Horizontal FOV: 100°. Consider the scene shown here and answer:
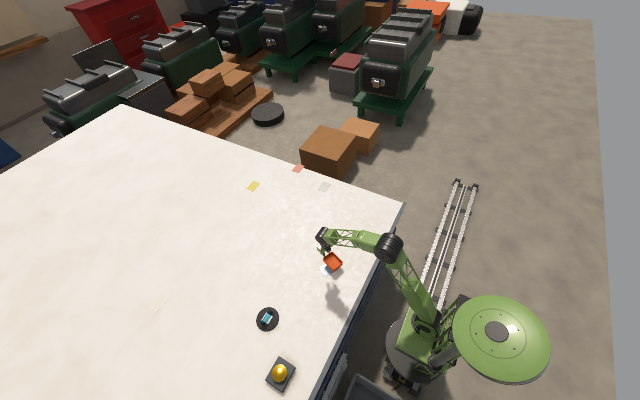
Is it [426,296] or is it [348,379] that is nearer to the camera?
[426,296]

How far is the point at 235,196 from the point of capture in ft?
8.67

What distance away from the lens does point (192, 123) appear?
15.054 feet

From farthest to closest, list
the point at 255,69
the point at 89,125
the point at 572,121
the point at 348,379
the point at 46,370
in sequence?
the point at 255,69, the point at 572,121, the point at 89,125, the point at 348,379, the point at 46,370

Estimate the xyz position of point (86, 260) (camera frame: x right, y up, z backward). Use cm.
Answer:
(-199.8, -51.8, -231.8)

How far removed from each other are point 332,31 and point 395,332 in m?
5.49

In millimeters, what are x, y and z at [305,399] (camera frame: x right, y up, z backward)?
(-85, -1165, -1583)

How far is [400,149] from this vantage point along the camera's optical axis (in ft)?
13.79

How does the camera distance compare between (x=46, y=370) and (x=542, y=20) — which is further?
(x=542, y=20)

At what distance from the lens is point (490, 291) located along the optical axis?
2749 millimetres

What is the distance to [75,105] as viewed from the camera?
4078mm

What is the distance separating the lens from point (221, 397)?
162.3cm

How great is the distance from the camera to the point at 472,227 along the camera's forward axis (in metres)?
3.23

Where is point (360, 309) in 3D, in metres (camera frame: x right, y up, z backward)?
(0.322, -0.870, -2.152)

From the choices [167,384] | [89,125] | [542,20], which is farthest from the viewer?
[542,20]

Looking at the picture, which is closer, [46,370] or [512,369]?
[512,369]

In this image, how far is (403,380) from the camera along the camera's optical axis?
2.32 m

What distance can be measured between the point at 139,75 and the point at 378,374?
5863mm

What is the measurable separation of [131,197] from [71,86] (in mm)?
2974

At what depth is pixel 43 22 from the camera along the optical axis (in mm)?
5577

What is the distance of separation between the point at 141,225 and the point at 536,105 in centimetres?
603.2

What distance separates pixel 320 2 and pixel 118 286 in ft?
19.11

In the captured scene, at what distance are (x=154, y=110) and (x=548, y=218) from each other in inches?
240.72
